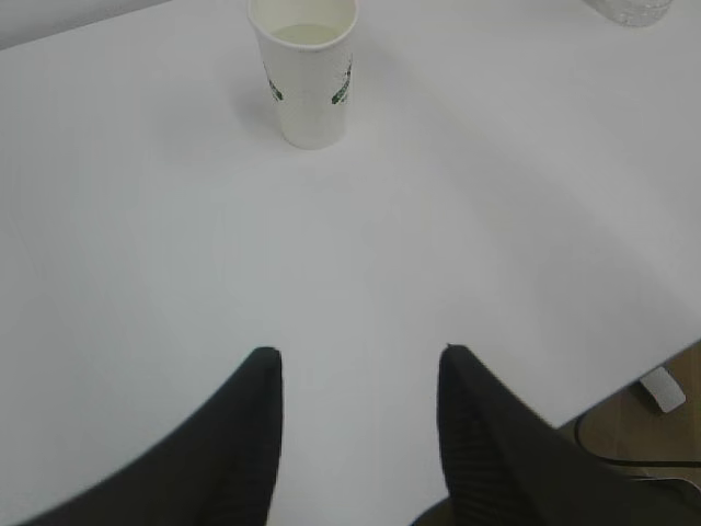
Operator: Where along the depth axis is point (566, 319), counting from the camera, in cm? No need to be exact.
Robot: 37 centimeters.
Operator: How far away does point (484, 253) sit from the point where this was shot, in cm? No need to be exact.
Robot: 40 centimeters.
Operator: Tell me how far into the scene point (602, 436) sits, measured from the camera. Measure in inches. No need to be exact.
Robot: 41 inches.
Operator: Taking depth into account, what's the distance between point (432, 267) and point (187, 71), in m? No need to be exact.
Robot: 0.31 meters.
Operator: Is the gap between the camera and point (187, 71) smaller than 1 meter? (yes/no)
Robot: Yes.
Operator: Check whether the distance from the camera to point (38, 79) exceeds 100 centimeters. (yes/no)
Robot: No.
